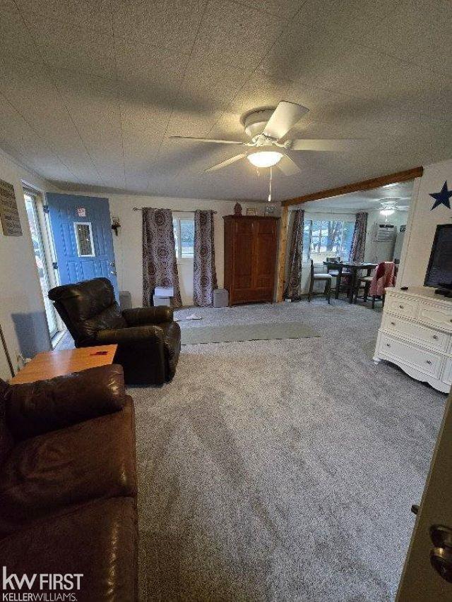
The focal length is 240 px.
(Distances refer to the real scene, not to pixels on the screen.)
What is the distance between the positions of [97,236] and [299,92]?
3414 mm

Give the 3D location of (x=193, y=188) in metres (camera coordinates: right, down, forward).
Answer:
(-0.51, -1.78, 3.77)

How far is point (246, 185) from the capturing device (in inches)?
141

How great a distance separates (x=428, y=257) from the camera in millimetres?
2654

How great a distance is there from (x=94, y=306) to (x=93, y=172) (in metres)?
1.77

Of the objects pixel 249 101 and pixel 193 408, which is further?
pixel 193 408

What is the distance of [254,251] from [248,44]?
4.00 m

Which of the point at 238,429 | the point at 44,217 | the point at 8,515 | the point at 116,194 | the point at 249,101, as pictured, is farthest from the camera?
the point at 116,194

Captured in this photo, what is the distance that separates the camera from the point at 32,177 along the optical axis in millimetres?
2904

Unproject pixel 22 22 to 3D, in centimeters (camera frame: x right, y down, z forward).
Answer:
(-74, -101, 87)

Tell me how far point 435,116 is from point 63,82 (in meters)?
2.16

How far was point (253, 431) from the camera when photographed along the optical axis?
1799mm

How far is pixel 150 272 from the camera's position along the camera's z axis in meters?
4.80

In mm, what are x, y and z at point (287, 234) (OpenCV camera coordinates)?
(1389, -1510, 5441)

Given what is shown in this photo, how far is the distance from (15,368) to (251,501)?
2.12 m

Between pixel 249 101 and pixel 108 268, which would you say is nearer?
pixel 249 101

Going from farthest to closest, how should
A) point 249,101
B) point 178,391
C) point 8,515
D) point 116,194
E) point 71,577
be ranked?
point 116,194
point 178,391
point 249,101
point 8,515
point 71,577

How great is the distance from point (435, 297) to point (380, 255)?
194 inches

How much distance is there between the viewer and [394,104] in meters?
1.37

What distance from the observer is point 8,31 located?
2.96ft

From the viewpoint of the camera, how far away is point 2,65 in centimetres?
108

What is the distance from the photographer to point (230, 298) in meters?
5.02

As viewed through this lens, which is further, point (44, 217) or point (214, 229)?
point (214, 229)
